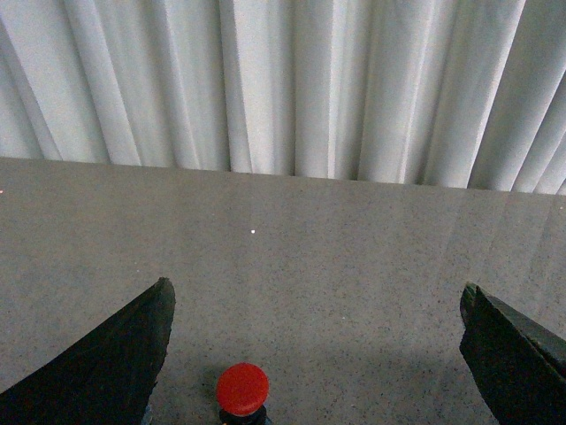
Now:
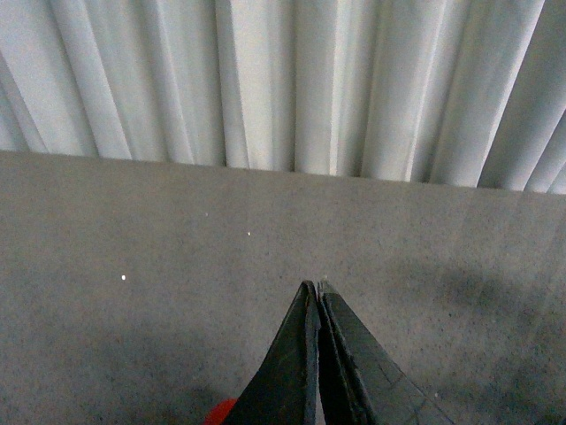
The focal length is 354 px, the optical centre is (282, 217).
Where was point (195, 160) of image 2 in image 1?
[200, 166]
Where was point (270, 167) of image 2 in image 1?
[271, 172]
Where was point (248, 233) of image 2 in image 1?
[252, 231]
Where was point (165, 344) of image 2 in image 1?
[178, 328]
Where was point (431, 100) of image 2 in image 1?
[421, 107]
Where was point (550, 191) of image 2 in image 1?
[536, 191]
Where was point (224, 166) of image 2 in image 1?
[228, 171]
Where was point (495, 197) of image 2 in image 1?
[484, 196]
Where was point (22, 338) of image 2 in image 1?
[48, 323]
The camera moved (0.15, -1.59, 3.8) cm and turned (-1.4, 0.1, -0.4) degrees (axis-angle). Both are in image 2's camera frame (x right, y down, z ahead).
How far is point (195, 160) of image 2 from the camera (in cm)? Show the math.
In image 1: (200, 166)
Lens distortion: small
With the camera's turn undone = (200, 166) rotated by (1.4, -0.1, 0.4) degrees = (199, 157)
Shift in x = 199 − 195 = 4 px, too small to triangulate
Estimated depth ≈ 72.2 cm
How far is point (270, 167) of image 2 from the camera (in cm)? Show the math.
In image 1: (271, 172)
Lens distortion: small
With the camera's turn undone = (271, 172) rotated by (1.4, -0.1, 0.4) degrees = (271, 163)
Shift in y = 163 − 167 = -4 px, too small to triangulate
Estimated depth ≈ 71.7 cm
